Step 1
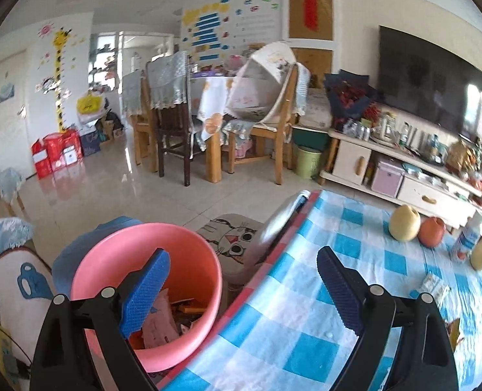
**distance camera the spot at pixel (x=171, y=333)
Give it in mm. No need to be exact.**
248 millimetres

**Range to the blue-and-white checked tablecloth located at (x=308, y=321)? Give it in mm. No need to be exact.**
207 millimetres

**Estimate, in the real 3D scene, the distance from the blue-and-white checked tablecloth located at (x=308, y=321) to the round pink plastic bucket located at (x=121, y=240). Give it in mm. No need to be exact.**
299 millimetres

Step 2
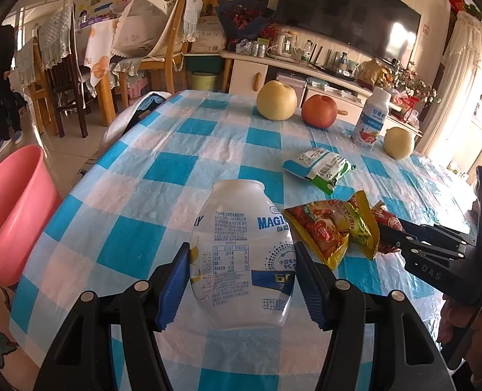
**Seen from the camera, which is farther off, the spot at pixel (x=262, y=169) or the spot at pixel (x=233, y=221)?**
the spot at pixel (x=262, y=169)

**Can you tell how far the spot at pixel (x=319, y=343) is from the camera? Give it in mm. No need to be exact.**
116 millimetres

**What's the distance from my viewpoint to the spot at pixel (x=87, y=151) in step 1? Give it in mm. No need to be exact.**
2151 millimetres

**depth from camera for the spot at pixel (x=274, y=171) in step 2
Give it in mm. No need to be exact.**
256 millimetres

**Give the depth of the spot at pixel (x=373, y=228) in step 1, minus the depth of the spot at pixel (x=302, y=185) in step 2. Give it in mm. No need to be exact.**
129 millimetres

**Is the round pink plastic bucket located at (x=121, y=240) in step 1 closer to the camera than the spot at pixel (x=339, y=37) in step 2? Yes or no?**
yes

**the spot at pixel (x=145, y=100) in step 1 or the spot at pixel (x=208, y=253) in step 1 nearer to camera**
the spot at pixel (x=208, y=253) in step 1

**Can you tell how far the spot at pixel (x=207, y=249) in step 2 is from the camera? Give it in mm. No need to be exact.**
104 millimetres

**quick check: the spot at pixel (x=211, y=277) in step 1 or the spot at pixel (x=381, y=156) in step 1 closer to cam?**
the spot at pixel (x=211, y=277) in step 1

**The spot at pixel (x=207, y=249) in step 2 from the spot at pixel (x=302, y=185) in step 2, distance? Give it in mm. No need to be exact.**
174 millimetres

